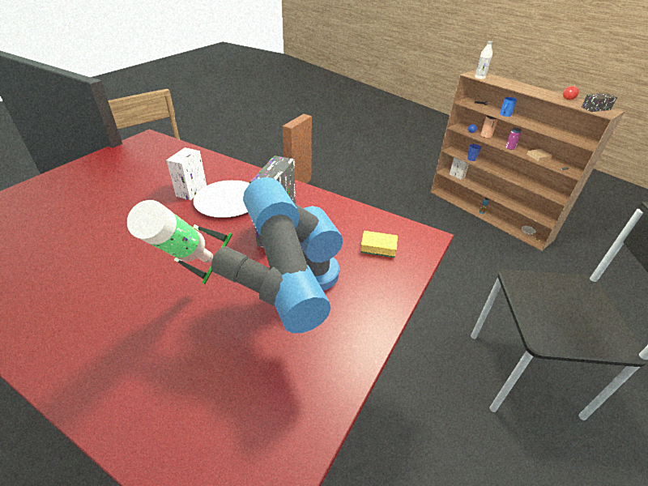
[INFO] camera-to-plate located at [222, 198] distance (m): 1.37
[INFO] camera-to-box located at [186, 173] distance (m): 1.31
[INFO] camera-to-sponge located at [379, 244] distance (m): 1.15
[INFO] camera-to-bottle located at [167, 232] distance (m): 0.72
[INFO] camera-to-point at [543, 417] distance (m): 1.62
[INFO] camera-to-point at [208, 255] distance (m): 0.96
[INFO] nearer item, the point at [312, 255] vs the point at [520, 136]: point at [312, 255]
